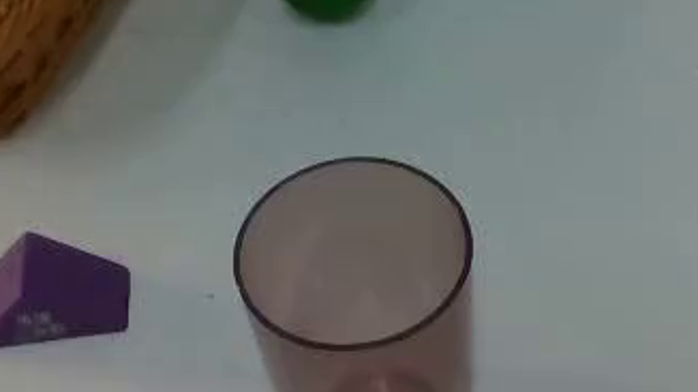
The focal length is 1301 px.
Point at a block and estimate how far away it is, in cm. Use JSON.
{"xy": [43, 292], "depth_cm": 45.5}
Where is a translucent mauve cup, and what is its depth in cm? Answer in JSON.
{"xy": [356, 313], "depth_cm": 43.6}
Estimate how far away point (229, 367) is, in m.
0.463
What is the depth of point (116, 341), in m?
0.472
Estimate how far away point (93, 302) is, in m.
0.470
